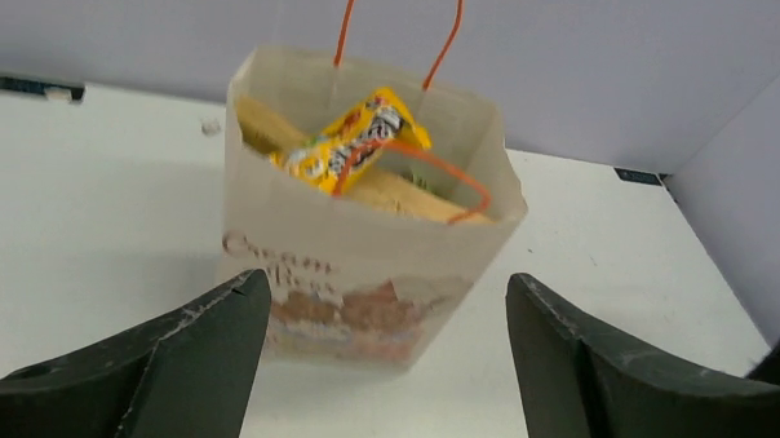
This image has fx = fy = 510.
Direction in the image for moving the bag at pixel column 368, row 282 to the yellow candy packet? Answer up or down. up
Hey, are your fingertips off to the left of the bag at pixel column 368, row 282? no
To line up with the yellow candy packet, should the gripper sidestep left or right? left
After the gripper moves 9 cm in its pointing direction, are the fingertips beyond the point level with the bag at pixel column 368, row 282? no
